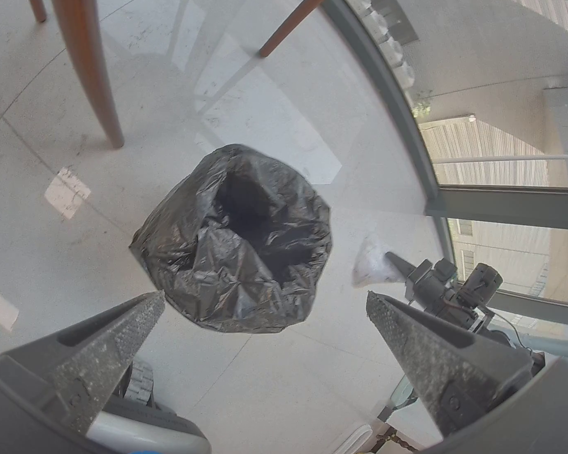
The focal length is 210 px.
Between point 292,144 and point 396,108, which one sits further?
point 396,108

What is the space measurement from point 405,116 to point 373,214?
46.4 centimetres

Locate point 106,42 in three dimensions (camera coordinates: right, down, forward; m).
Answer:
(-0.357, -0.369, 0.241)

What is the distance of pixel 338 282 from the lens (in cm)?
76.1

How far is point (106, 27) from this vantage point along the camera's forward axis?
0.228m

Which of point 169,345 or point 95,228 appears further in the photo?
point 169,345

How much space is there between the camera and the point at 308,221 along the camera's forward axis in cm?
28.8

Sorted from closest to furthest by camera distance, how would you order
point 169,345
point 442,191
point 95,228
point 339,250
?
point 95,228, point 169,345, point 339,250, point 442,191

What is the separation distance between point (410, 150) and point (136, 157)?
1109mm

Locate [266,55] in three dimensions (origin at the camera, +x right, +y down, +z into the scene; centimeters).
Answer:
(-3.4, -44.0, 44.4)

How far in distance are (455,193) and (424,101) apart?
0.561 metres

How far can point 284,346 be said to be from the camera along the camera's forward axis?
673 mm

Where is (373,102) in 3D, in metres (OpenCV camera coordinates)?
(0.367, -0.479, 0.733)

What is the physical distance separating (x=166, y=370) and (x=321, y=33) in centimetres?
111.3

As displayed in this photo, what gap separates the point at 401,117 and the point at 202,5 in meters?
0.870

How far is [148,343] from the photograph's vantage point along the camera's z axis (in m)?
0.417

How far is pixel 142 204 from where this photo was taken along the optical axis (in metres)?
0.369

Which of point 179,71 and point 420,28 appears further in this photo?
point 420,28

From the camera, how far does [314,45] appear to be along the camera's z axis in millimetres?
544

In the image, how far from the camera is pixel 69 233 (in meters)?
0.291

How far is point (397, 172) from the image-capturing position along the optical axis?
2.917 ft

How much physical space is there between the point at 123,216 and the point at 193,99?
289mm

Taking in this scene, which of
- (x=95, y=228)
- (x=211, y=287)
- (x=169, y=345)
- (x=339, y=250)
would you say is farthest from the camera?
(x=339, y=250)
